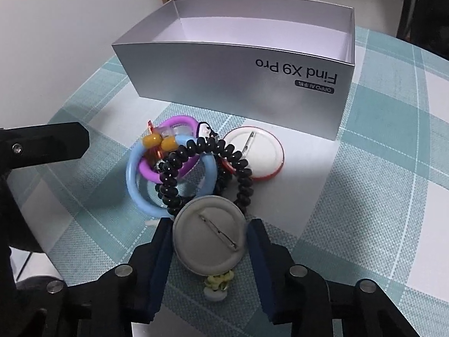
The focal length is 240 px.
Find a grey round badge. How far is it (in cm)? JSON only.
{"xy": [208, 240], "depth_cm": 11.2}
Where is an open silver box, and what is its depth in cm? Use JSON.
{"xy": [237, 78], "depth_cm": 14.6}
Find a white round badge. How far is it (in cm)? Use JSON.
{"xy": [254, 153], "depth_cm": 15.6}
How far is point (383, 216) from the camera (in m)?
0.11
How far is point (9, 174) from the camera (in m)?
0.21
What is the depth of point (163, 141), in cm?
14.3
